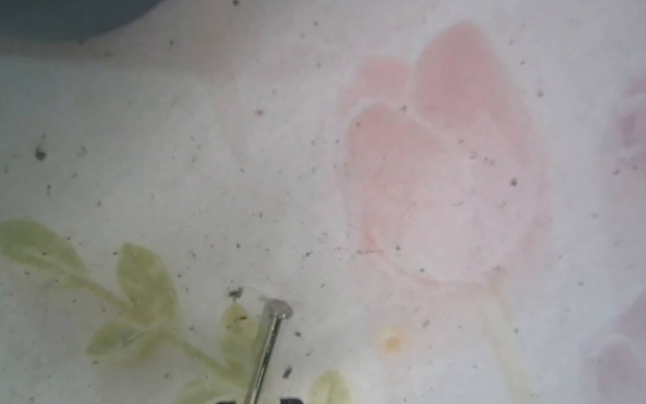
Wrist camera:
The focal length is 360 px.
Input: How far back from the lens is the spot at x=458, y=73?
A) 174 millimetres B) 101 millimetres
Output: B) 101 millimetres
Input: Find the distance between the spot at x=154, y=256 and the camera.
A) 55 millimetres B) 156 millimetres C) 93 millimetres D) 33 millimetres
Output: C) 93 millimetres
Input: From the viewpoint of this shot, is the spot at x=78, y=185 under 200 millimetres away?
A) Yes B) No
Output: A) Yes
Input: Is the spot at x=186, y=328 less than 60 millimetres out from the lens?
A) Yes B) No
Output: B) No
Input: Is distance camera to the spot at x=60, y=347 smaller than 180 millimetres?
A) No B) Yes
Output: B) Yes
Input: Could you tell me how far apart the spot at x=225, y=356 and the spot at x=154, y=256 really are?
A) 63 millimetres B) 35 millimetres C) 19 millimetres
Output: B) 35 millimetres
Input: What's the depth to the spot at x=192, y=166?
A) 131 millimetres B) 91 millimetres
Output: B) 91 millimetres
